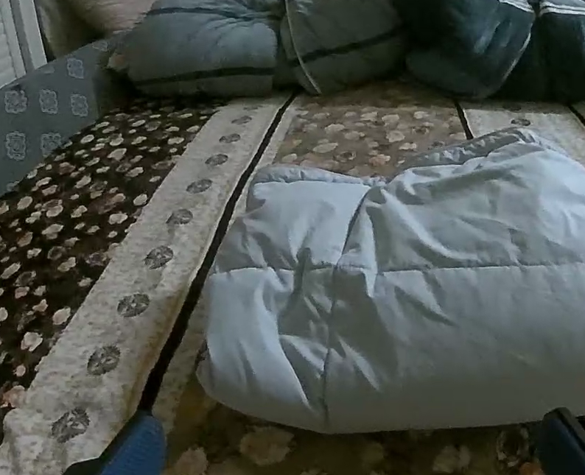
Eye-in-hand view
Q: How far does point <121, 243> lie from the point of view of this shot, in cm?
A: Approx. 70.2 centimetres
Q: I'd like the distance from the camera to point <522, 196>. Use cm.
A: Approx. 34.5 centimetres
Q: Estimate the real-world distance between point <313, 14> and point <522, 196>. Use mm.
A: Approx. 974 millimetres
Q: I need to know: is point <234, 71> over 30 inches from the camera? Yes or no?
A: Yes
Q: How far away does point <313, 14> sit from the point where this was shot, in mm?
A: Approx. 1123 millimetres
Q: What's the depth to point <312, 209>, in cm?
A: Approx. 42.2 centimetres
